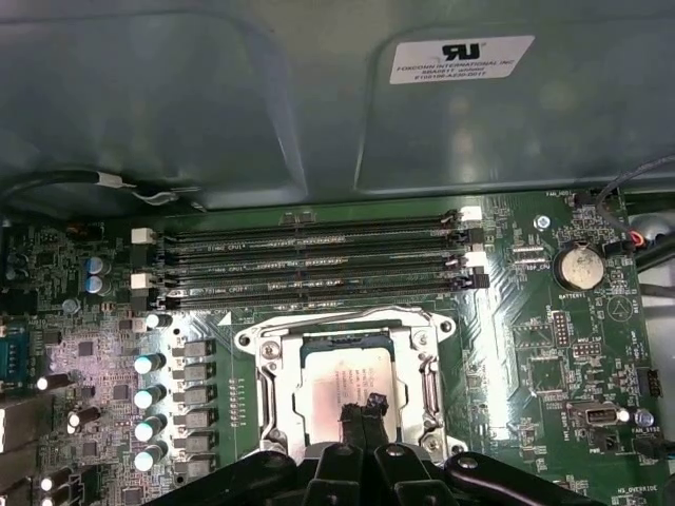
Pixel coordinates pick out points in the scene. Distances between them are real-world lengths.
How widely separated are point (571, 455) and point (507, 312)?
7.1cm

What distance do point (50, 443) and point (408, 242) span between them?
19.1 cm

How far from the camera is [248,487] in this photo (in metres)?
0.10

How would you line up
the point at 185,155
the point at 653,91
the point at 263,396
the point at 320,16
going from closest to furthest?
the point at 320,16 → the point at 653,91 → the point at 185,155 → the point at 263,396

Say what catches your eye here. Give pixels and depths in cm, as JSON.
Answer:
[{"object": "cpu", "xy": [343, 385], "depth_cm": 18.7}]

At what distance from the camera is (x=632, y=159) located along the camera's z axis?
7.00 inches

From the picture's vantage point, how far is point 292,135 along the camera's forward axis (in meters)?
0.14

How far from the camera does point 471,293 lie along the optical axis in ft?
0.66

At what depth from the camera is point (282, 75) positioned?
10.0 centimetres

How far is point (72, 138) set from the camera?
12.9 centimetres

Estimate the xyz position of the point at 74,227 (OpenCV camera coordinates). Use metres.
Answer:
(-0.121, -0.015, 0.192)

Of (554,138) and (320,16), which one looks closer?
(320,16)

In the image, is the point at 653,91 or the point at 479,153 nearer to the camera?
the point at 653,91

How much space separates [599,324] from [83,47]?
0.23 m

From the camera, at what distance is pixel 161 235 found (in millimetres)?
194

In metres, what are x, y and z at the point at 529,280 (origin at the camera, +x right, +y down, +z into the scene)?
(0.094, 0.011, 0.202)

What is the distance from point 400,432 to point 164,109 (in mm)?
158

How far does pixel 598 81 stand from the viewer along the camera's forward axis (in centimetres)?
11.1
